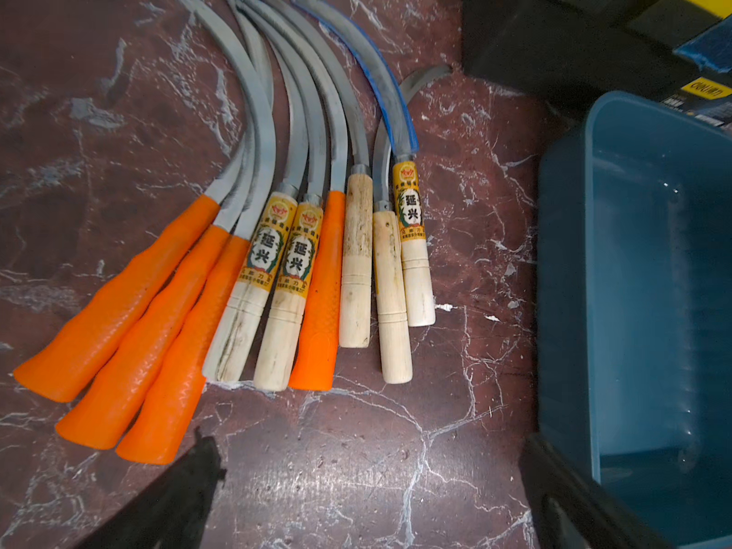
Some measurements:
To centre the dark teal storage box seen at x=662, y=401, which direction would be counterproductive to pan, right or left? left
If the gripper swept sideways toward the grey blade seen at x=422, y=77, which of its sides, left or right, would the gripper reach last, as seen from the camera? right
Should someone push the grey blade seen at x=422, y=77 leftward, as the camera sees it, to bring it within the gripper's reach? yes
